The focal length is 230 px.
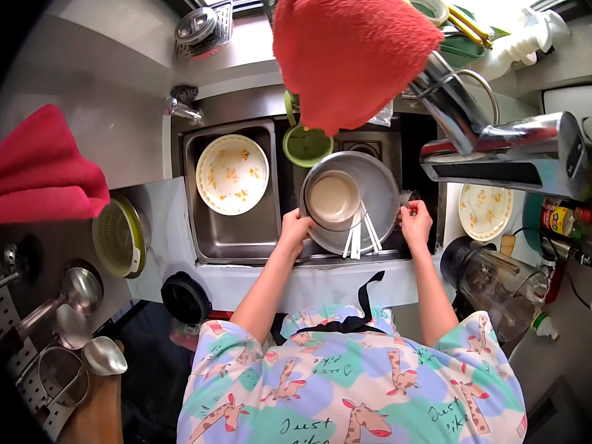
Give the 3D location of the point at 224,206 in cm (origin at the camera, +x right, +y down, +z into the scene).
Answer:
(-19.1, -4.1, 59.2)

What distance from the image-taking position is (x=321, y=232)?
0.567 m

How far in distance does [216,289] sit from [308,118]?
20.59 inches

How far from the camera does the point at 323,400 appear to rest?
0.191m

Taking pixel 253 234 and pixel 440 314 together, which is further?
pixel 253 234

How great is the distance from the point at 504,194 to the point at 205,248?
2.835 ft

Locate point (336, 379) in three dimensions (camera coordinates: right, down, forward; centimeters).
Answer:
(4.2, 18.9, 22.3)

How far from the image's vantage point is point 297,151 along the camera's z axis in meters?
0.591

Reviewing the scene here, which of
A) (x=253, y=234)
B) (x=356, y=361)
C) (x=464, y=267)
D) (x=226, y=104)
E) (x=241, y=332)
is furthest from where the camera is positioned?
(x=253, y=234)

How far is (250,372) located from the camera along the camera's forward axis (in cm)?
26.7

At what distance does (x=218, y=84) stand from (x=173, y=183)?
0.271 metres

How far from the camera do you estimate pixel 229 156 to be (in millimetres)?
579

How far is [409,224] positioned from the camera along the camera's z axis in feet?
1.595

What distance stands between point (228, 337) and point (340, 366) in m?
0.186

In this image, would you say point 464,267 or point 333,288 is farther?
point 333,288

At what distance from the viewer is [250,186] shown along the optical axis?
59.1 centimetres

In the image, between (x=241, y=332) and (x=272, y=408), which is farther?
(x=241, y=332)

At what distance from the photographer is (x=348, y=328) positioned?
403 millimetres

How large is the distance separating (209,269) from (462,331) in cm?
60.0

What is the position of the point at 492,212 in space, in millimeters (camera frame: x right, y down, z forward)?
(527, -26, 446)

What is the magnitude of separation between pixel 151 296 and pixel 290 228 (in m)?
0.537

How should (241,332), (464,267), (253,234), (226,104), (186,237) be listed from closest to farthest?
(241,332)
(464,267)
(226,104)
(186,237)
(253,234)

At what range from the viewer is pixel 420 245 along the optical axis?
0.453m
